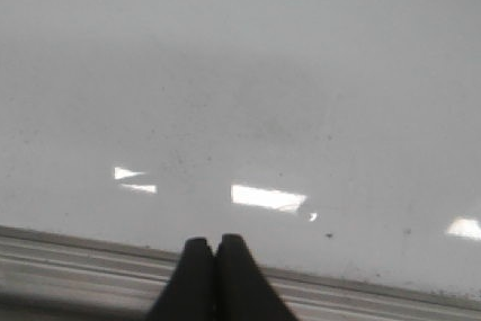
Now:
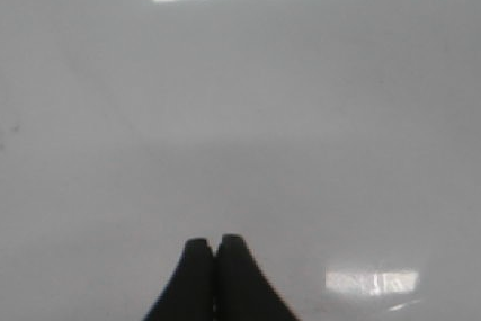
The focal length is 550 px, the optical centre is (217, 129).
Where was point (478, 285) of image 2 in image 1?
[435, 139]
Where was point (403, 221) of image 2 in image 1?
[375, 58]
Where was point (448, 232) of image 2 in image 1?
[420, 79]
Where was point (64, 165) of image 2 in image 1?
out of view
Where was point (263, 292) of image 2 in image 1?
on the gripper
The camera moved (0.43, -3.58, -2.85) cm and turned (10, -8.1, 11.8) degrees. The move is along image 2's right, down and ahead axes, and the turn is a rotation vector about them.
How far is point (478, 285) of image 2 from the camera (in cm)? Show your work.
In image 1: (435, 139)
Lens distortion: small
Corrected for the turn = (435, 139) rotated by (-10, 8.1, -11.8) degrees = (541, 182)
Parallax in y = 182 − 285 = -103 px
Pixels from centre = 182 − 129 = 53 px
Depth = (focal length × move down − pixels from centre × move ahead) ÷ parallax = (550 × (-3.58) − 53 × (-2.85)) ÷ (-103) = (-1969 − (-151.05)) ÷ (-103) = -1817.95 ÷ (-103) = 17.7 cm
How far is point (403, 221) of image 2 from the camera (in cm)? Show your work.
In image 1: (375, 58)
Lens distortion: small
Corrected for the turn = (375, 58) rotated by (-10, 8.1, -11.8) degrees = (451, 113)
Parallax in y = 113 − 221 = -108 px
Pixels from centre = 113 − 129 = -16 px
Depth = (focal length × move down − pixels from centre × move ahead) ÷ parallax = (550 × (-3.58) − (-16) × (-2.85)) ÷ (-108) = (-1969 − 45.6) ÷ (-108) = -2014.6 ÷ (-108) = 18.7 cm
